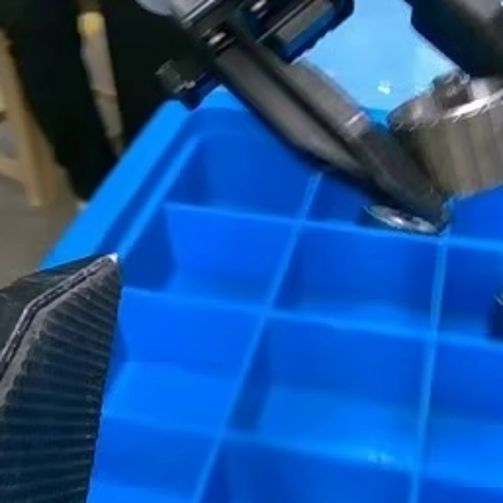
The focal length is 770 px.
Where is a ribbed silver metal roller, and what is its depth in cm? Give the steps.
Pixel: (464, 128)
Endpoints: (449, 76), (478, 190)
Apparent size = sqrt((478 - 449)**2 + (190 - 76)**2) = 118 px
Real size ~ 3.1 cm
Depth = focal length * real size / apparent size = 770 * 3.1 / 118 = 20.2 cm
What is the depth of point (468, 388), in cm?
23.7
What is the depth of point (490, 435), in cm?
23.5
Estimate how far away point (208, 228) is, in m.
0.285
